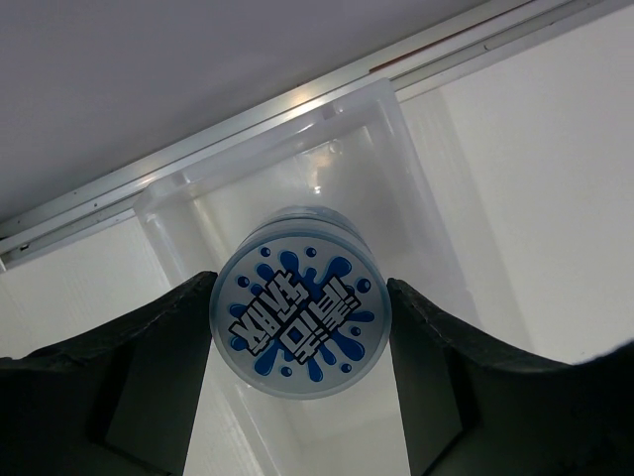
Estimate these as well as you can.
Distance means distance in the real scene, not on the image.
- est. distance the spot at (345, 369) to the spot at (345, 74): 241 millimetres
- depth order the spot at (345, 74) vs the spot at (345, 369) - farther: The spot at (345, 74)
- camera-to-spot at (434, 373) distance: 86 millimetres
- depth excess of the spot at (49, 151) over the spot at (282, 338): 98 millimetres
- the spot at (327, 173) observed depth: 284 millimetres
